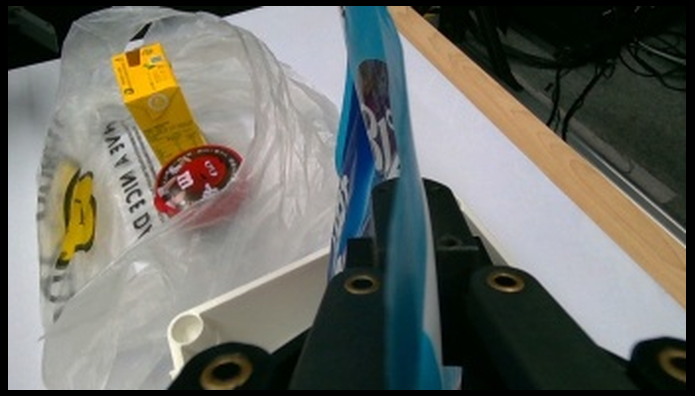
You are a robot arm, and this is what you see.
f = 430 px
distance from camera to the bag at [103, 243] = 0.358 m
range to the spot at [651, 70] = 1.486 m
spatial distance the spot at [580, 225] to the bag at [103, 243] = 0.397 m
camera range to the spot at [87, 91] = 0.439 m
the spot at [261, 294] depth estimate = 0.259 m
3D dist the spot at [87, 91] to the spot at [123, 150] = 0.071 m
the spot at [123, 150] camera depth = 0.436 m
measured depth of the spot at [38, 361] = 0.317 m
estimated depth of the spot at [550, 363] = 0.052 m
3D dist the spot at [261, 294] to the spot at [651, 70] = 1.775 m
